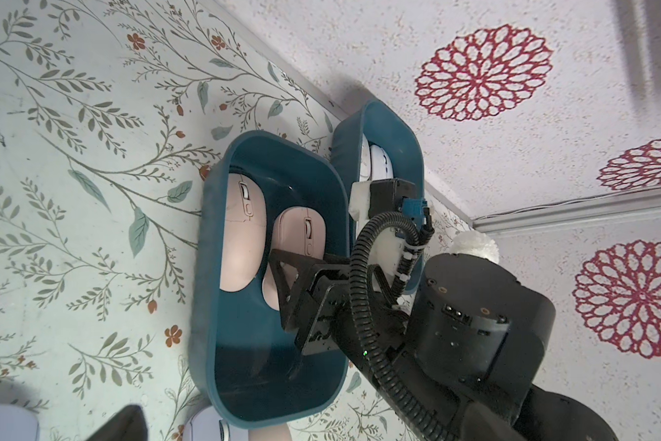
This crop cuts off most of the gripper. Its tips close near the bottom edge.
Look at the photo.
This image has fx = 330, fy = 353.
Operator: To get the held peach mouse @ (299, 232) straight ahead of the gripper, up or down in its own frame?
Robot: down
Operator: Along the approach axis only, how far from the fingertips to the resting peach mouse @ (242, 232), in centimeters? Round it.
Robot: 22
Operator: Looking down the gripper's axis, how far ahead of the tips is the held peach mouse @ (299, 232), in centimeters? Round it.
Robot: 25
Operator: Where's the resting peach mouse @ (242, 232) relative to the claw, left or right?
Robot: left
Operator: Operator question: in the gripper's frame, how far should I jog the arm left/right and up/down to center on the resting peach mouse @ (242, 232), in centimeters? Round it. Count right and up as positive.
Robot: (-6, -5)
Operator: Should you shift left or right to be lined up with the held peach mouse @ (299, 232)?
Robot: left
